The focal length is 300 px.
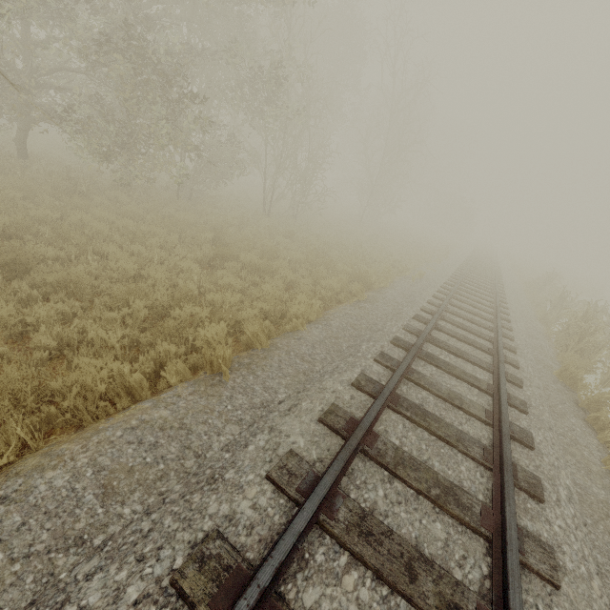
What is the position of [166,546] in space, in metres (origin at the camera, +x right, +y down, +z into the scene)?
(-0.97, 1.68, 2.12)

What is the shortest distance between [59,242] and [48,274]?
6.31ft

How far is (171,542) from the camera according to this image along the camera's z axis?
2.15m

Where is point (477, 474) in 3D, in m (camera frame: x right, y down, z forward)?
(2.02, 1.99, 3.58)

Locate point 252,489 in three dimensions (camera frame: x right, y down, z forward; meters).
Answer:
(-0.46, 1.60, 2.65)

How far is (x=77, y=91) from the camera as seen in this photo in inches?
435

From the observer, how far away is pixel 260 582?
6.23ft

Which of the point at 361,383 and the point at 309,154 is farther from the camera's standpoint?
the point at 309,154

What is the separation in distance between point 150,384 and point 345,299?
5.72 metres

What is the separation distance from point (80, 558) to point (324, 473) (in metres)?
1.91

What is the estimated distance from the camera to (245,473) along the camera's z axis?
9.09 feet

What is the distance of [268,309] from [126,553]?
4.93m

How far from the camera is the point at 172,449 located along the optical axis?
2928 mm

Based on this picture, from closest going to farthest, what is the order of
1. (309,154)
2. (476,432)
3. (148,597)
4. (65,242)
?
(148,597) → (476,432) → (65,242) → (309,154)

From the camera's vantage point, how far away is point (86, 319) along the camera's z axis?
15.5ft

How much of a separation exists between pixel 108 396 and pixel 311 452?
8.69 feet

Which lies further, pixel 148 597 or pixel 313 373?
pixel 313 373

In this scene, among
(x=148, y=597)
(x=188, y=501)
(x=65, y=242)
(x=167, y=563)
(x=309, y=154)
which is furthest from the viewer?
(x=309, y=154)

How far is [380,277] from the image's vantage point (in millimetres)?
12062

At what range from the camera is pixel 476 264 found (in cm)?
2144

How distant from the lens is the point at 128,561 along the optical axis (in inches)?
79.3

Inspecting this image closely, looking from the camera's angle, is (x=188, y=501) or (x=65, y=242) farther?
(x=65, y=242)
